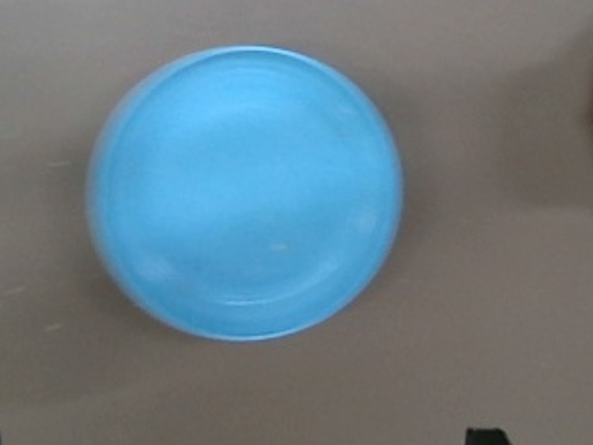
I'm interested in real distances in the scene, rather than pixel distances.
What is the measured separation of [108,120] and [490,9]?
0.883ft

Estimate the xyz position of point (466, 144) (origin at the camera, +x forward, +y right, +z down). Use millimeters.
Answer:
(550, 119, -56)

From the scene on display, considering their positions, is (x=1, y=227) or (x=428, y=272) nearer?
(x=1, y=227)

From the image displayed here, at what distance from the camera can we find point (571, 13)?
0.53 meters

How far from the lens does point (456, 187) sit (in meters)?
0.56

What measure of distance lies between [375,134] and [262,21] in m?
0.11

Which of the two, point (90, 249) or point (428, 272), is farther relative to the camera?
point (428, 272)

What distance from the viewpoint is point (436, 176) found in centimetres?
55.4

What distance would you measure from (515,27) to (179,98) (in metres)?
0.23

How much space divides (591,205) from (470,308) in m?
0.12

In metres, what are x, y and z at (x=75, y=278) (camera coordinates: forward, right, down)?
(0.541, -0.151, 0.037)

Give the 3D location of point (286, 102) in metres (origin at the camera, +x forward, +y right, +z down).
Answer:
(0.517, -0.007, -0.081)

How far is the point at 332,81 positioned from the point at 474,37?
0.11m

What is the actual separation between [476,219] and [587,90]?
121 mm

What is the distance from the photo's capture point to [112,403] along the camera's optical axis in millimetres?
570

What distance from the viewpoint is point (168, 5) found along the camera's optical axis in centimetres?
49.8

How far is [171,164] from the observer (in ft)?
1.71

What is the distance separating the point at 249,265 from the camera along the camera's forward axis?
546 millimetres

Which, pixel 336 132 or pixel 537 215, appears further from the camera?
pixel 537 215

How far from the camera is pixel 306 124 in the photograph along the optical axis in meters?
0.52

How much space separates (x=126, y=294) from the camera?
1.800ft
